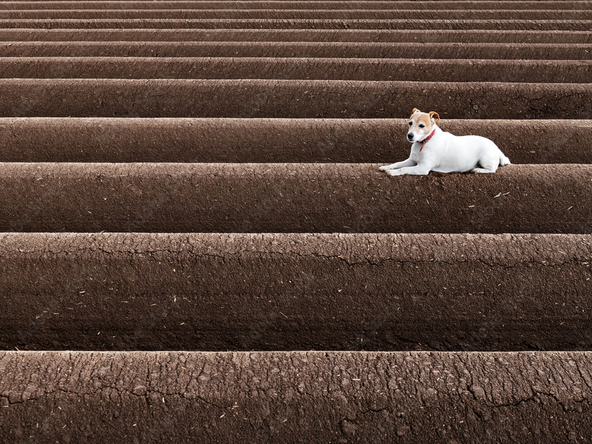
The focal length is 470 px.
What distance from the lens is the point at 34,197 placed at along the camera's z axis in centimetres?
415

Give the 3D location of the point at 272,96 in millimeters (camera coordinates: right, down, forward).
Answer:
(-279, -1476, 5562)

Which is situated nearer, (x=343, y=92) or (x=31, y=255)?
(x=31, y=255)

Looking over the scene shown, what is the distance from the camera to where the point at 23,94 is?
18.9 feet

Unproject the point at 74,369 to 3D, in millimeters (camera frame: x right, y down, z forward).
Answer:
(-1253, 836, 2717)

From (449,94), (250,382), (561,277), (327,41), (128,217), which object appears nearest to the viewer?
(250,382)

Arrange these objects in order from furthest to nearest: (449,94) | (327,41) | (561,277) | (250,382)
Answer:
(327,41)
(449,94)
(561,277)
(250,382)

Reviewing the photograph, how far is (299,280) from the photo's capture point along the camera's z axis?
3.32 m

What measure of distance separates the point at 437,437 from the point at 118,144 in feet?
13.2

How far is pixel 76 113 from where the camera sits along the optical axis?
5.73 metres

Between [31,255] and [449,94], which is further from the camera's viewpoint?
[449,94]

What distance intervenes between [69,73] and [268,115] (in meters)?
2.91

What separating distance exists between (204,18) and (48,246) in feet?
21.1

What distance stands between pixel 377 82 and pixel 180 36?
11.9ft

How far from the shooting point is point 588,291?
3.22 m

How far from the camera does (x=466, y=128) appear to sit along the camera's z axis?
186 inches

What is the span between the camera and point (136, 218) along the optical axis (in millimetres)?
4146

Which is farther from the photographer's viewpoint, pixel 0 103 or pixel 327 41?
pixel 327 41

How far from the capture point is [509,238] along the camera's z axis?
133 inches

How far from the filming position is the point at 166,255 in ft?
11.0

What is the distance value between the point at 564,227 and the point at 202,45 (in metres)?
5.46

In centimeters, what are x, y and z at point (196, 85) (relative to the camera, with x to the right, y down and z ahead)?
(-117, -161, 562)

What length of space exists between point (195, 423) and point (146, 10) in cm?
832
